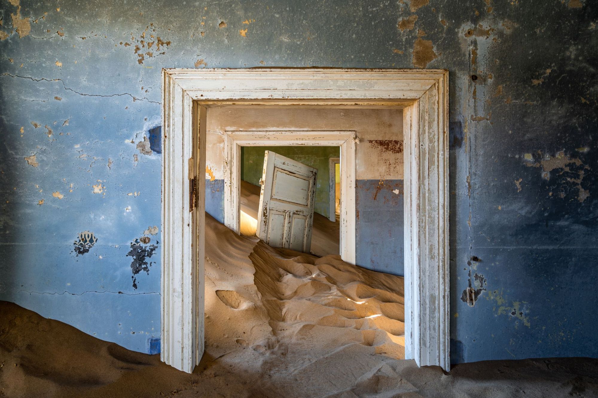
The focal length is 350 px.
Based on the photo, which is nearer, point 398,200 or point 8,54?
point 8,54

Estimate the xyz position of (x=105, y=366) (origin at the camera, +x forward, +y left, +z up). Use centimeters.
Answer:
(181, 101, -87)

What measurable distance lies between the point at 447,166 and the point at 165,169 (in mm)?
1510

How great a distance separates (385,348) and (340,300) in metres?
0.88

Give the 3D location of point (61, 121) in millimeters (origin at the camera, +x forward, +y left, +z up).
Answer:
(1863, 1274, 418)

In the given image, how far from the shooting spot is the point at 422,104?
1.87 m

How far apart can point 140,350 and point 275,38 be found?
1.86 meters

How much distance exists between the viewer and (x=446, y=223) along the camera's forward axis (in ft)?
6.17

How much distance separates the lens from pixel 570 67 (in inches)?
74.2

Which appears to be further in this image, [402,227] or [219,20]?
[402,227]

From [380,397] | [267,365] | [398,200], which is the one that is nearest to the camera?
[380,397]

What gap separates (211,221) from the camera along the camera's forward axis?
13.9 feet

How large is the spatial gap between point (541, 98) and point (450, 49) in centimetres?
56

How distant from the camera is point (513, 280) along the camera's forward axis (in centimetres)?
193

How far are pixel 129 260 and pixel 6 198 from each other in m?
0.72

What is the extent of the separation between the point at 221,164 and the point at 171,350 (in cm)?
289

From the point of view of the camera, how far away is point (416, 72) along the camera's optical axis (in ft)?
6.05

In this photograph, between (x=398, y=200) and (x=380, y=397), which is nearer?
(x=380, y=397)

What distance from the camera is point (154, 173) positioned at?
189 cm

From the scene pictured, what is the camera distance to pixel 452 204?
1.91m

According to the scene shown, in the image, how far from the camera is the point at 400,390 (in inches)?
70.9

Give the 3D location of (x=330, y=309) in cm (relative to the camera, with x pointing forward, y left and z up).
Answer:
(301, -27, -96)

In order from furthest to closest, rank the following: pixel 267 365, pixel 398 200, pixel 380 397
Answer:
pixel 398 200, pixel 267 365, pixel 380 397
